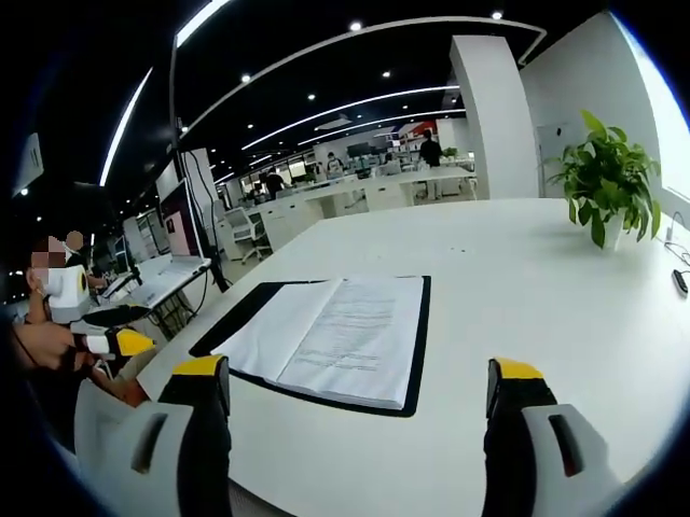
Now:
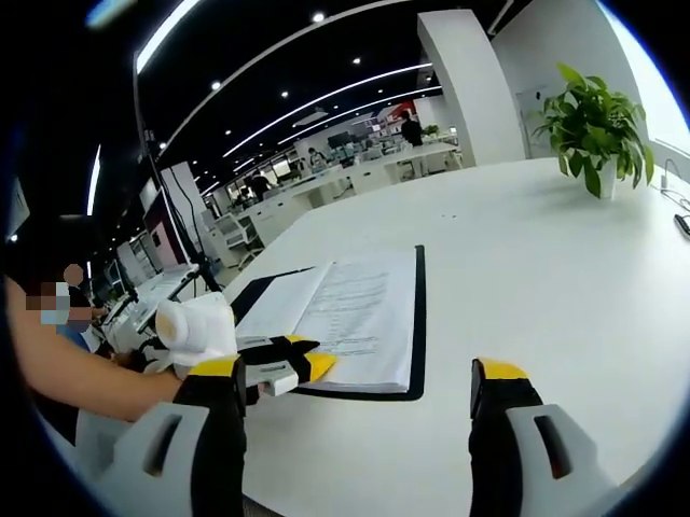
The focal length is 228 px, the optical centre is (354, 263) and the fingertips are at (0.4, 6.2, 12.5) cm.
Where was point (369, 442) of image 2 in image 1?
[364, 448]
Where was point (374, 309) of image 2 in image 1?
[379, 331]
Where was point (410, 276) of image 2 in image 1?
[415, 304]
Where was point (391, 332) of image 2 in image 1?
[393, 354]
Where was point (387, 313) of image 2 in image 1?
[391, 337]
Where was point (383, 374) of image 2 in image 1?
[382, 391]
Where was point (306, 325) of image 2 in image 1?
[314, 336]
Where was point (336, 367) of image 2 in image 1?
[340, 379]
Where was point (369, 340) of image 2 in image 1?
[372, 359]
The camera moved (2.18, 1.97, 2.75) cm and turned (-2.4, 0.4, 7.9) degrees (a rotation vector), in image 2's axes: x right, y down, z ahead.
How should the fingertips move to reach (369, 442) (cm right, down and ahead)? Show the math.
In image 1: (364, 448)
Lens distortion: too large to triangulate
Depth by eye ≈ 16.7 cm
Right of the camera ≈ 1.4 cm
Down from the camera ≈ 17.0 cm
Offset = (right, down, depth) - fingertips = (1.4, 17.0, 16.7) - (0.4, 6.2, 12.5) = (1.0, 10.8, 4.2) cm
Would the fingertips close on that exact spot? no
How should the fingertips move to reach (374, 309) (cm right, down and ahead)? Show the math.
In image 1: (379, 331)
Lens distortion: too large to triangulate
Depth by eye ≈ 31.5 cm
Right of the camera = (x - centre x) × depth / focal length = (374 - 354) × 31.5 / 228 = 2.8 cm
Down from the camera = (y - centre y) × depth / focal length = (309 - 263) × 31.5 / 228 = 6.4 cm
Offset = (right, down, depth) - fingertips = (2.8, 6.4, 31.5) - (0.4, 6.2, 12.5) = (2.4, 0.2, 19.0) cm
Would the fingertips close on that exact spot? no
